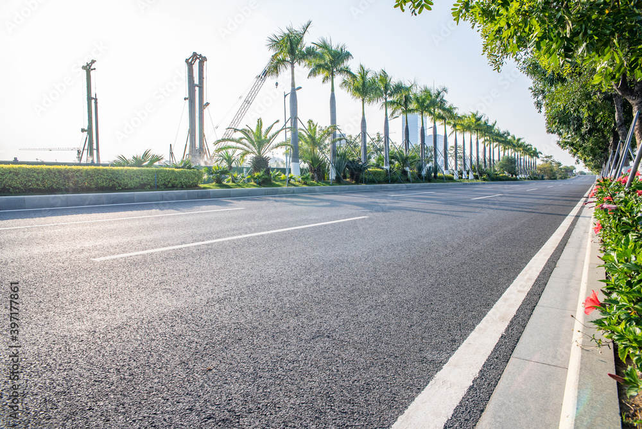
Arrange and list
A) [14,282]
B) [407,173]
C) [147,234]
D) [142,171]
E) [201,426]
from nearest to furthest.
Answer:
[201,426] → [14,282] → [147,234] → [142,171] → [407,173]

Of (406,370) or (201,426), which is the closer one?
(201,426)

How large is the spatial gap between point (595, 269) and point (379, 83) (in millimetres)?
32589

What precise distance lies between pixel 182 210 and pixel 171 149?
18.2 meters

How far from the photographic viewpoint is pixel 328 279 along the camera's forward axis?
11.8 feet

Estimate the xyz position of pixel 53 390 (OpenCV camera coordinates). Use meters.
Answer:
(-1.35, 0.89, 1.79)

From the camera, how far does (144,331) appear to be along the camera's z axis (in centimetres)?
244

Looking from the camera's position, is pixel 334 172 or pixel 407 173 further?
pixel 407 173

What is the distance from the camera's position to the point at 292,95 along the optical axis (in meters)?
24.3

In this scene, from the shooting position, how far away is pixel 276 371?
1979 mm

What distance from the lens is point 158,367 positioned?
2.01 m

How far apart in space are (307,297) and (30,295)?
236 centimetres

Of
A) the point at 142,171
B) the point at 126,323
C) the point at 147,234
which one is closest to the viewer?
the point at 126,323

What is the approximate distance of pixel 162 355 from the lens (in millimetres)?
2133

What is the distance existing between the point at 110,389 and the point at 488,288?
3.18 metres

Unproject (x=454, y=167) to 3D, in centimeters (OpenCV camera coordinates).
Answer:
(2016, -711, 5328)

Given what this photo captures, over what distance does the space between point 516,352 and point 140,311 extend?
270 cm

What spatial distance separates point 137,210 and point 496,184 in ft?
123

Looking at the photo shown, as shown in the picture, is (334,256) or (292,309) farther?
(334,256)

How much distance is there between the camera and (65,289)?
320 cm

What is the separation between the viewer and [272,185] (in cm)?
2038

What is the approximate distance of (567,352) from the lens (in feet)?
7.28

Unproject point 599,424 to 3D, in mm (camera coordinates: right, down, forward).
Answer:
(1229, 923, 1559)
